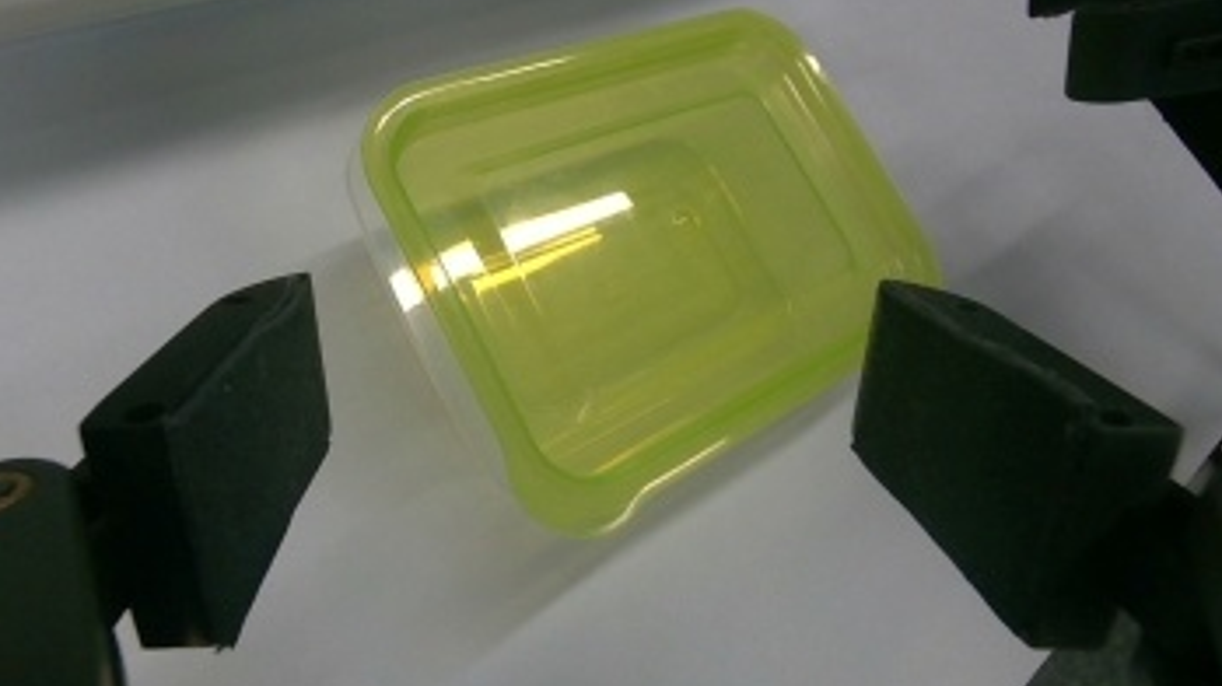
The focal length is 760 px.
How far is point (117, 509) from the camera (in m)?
0.072
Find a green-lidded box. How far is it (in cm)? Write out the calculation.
Position in the image: (639, 222)
Edge pixels: (525, 61), (754, 429)
Size in the image = sqrt((754 - 525)**2 + (429 - 61)**2) = 433 px
Real size ~ 11.0 cm
Distance from the camera = focal length * real size / size in the image = 760 * 11.0 / 433 = 19.3 cm
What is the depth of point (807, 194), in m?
0.231
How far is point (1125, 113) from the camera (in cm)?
39.5
